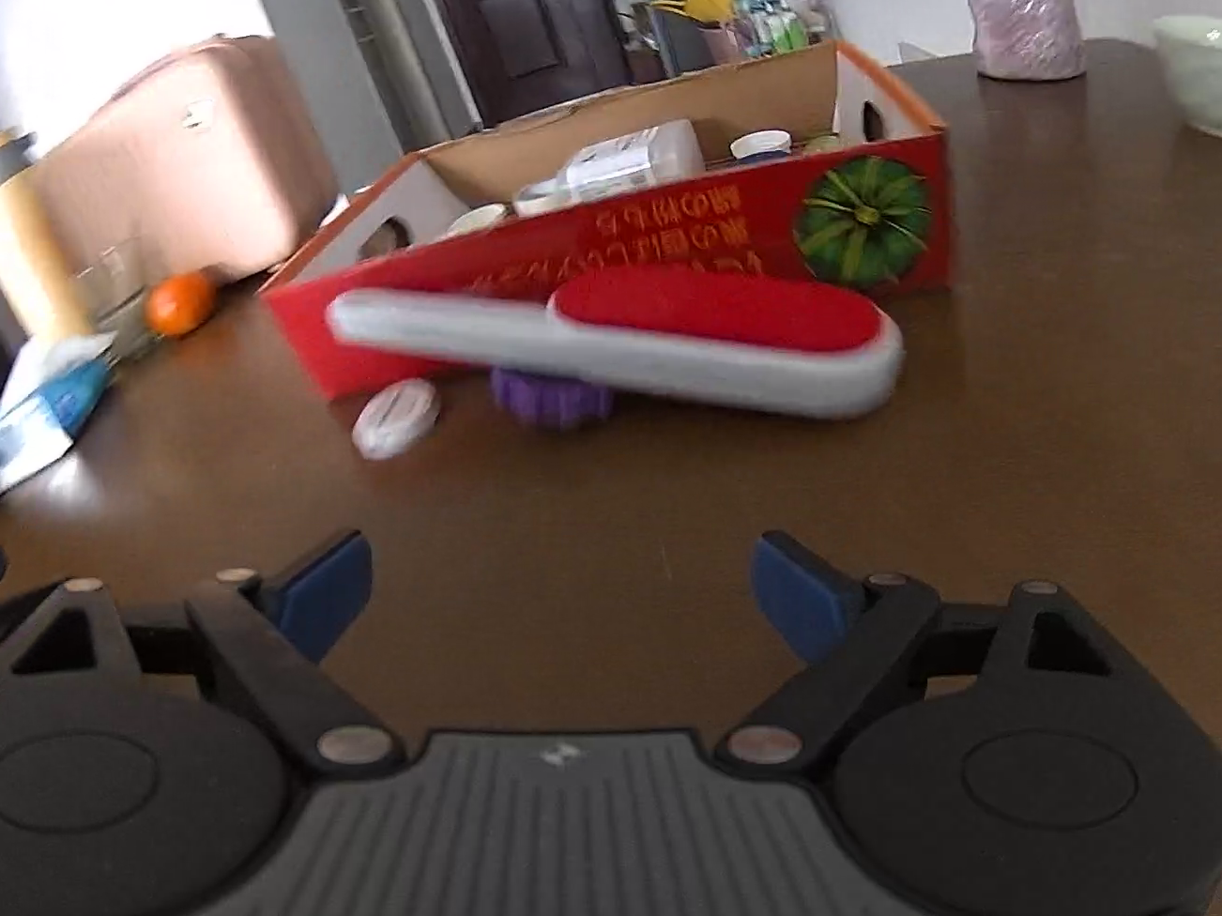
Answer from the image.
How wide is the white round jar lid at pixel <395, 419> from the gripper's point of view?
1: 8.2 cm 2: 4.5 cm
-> 2
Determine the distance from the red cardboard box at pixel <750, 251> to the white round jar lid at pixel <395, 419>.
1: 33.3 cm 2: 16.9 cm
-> 2
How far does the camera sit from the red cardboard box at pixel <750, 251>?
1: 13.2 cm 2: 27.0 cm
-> 2
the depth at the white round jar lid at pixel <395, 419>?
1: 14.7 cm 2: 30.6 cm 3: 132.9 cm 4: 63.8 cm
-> 2
